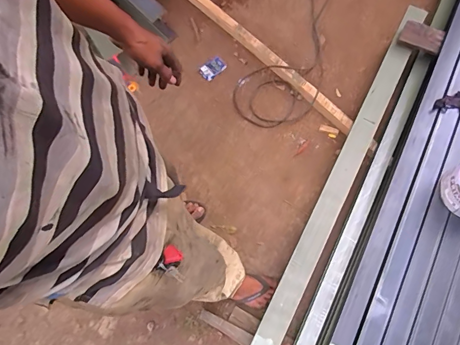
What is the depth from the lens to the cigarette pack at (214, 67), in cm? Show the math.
Opposite edges: (201, 76), (222, 59)
Actual size across the line of sight ≈ 11.1 cm
Apparent size = √((222 - 201)² + (76 - 59)²) = 27 px
Focal length ≈ 380 px
Depth = focal length · actual size / apparent size = 380 · 11.1 / 27 = 156.2 cm
